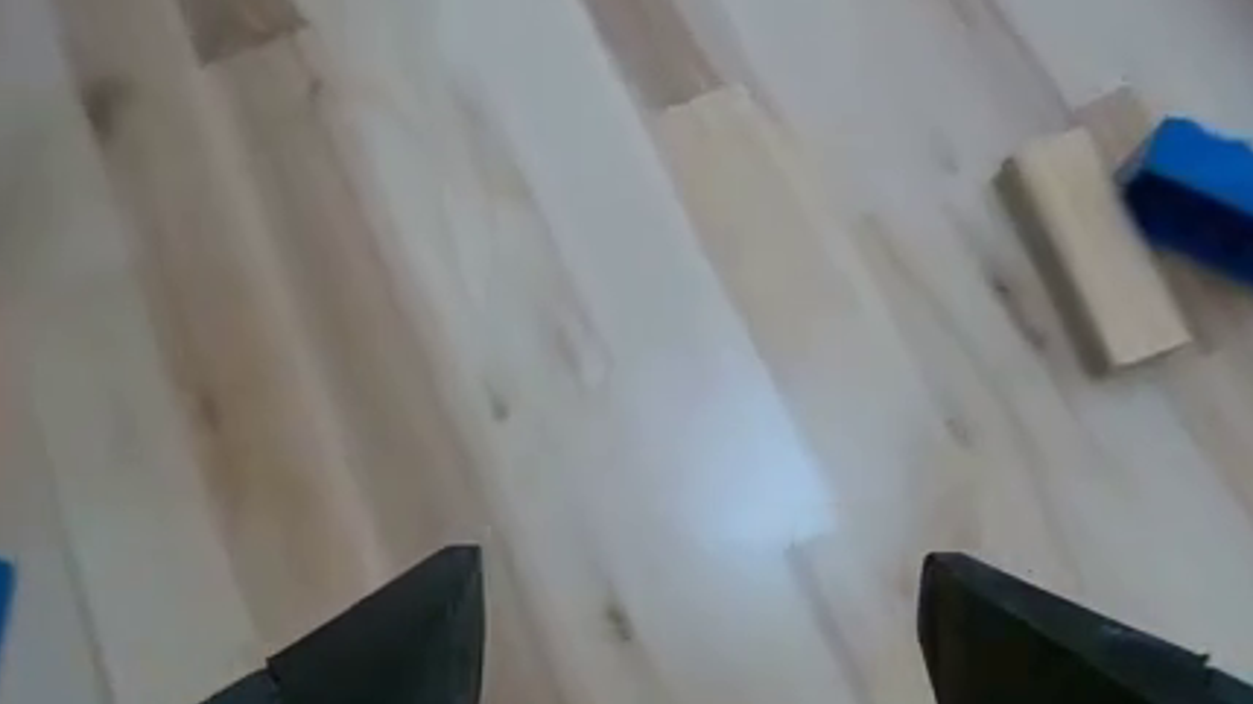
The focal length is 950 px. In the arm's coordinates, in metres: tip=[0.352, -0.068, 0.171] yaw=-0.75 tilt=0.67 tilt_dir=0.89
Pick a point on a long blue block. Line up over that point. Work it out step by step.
Long blue block: pixel (1234, 205)
Going straight down, the gripper lands at: (687, 673)
Error right in the image ~ 0.160 m
Error up in the image ~ 0.129 m
Image right, in the arm's axes = (cos(yaw), sin(yaw)) = (cos(-0.75), sin(-0.75)) = (0.732, -0.682)
Image up, in the arm's axes = (-sin(yaw), cos(yaw)) = (0.682, 0.732)
Move = error right * image right + error up * image up = 0.160 * (0.732, -0.682) + 0.129 * (0.682, 0.732) = (0.205, -0.015) m
Goal = tip + move = (0.352, -0.068) + (0.205, -0.015) = (0.557, -0.083) m
Distance to move = sqrt(0.205**2 + (-0.015)**2) = 0.206 m
Lined up already (within 0.02 m)? 0.206 >= 0.02, so no
